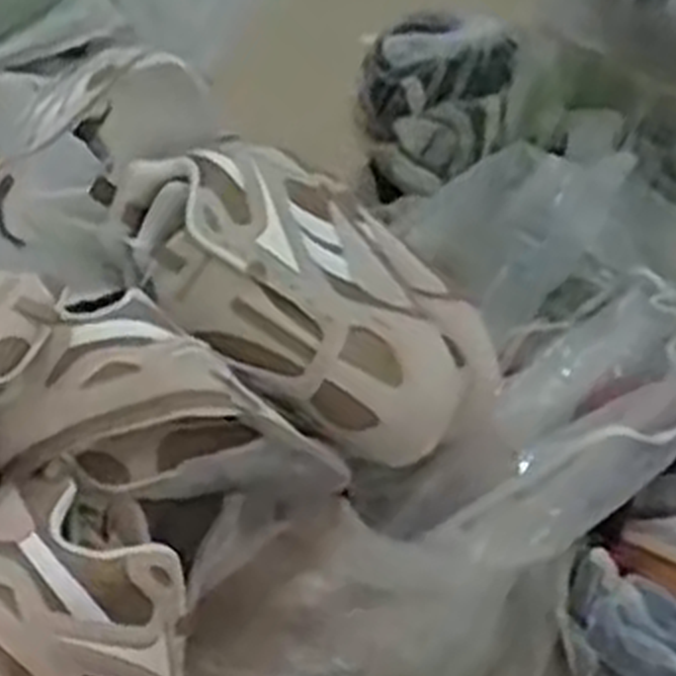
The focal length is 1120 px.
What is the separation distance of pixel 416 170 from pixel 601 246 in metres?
0.26

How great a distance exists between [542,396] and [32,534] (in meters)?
0.41

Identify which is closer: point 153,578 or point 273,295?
point 153,578

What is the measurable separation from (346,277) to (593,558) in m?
0.27

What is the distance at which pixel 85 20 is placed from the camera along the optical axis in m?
1.43

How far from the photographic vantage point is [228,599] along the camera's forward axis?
72.8 centimetres

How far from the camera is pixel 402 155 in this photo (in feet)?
3.96

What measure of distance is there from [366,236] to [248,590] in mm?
254

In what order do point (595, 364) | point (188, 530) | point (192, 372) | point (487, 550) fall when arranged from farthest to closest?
1. point (595, 364)
2. point (188, 530)
3. point (487, 550)
4. point (192, 372)

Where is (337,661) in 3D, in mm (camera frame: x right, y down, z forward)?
(0, 210, 718)

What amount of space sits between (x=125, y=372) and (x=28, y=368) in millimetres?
54

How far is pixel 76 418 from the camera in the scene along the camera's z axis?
607mm

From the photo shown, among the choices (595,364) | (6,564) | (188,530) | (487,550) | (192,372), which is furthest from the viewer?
(595,364)

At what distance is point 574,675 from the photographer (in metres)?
0.76

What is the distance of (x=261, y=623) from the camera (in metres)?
0.72

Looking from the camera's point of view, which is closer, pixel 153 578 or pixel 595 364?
pixel 153 578

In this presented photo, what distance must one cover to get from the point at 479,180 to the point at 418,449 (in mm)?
369

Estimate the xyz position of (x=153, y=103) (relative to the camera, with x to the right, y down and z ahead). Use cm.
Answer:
(-14.3, -18.0, 87.6)

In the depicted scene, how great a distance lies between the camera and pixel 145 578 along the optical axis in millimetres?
603

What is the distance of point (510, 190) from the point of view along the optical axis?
1030mm

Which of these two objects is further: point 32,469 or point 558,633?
point 558,633

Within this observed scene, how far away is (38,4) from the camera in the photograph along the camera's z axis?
4.253ft

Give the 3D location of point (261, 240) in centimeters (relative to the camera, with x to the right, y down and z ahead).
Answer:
(-5.0, -6.3, 73.3)
